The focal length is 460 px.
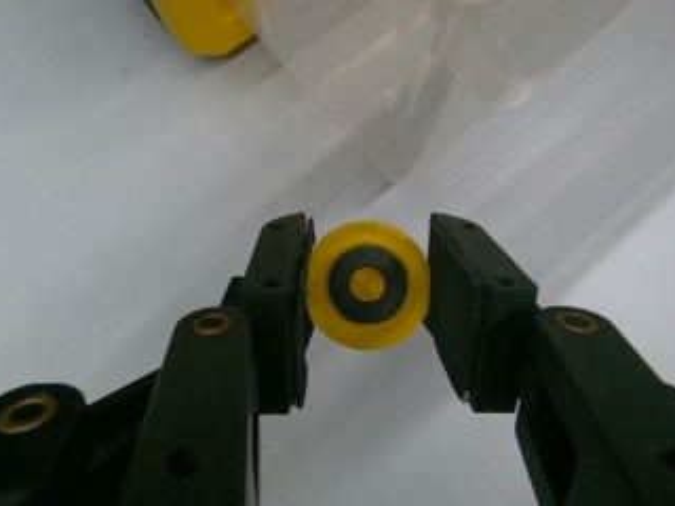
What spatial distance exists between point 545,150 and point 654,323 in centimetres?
7.1

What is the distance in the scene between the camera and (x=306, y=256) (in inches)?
3.77

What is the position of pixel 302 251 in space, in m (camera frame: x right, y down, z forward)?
(-0.007, 0.000, 0.095)

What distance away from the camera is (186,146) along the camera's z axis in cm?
17.6

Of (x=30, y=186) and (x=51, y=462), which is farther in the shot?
(x=30, y=186)

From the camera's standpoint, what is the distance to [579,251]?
0.524 feet

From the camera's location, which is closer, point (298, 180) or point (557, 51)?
point (557, 51)

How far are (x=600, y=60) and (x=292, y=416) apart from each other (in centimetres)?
17.7

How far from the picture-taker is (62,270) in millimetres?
165

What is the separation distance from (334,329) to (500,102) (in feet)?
0.173

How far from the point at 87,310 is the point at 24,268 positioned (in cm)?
3.1

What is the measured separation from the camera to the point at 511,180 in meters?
0.167

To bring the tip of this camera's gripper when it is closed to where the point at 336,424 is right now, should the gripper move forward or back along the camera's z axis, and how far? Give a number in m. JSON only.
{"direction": "forward", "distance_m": 0.037}

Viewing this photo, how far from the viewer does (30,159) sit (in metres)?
0.178

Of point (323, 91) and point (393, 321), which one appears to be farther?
point (323, 91)

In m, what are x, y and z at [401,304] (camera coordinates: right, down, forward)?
(0.013, 0.010, 0.093)

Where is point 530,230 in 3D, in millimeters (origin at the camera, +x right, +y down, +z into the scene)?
(68, -8, 162)

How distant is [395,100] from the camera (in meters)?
0.175

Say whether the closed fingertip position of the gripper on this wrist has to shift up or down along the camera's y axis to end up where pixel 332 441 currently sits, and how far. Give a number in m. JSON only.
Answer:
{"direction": "down", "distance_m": 0.059}

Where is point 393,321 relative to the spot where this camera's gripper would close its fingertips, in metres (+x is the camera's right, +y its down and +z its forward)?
(0.001, 0.012, -0.019)

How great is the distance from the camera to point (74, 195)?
0.568 ft

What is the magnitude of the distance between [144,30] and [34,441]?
0.185 meters

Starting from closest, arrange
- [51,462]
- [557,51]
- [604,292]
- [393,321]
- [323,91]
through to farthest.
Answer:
[51,462] → [557,51] → [393,321] → [604,292] → [323,91]

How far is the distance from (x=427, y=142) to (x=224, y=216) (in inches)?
3.14

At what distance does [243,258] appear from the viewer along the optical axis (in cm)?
16.3

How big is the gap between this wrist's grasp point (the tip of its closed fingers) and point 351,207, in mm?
57

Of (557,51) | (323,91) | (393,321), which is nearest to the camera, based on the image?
(557,51)
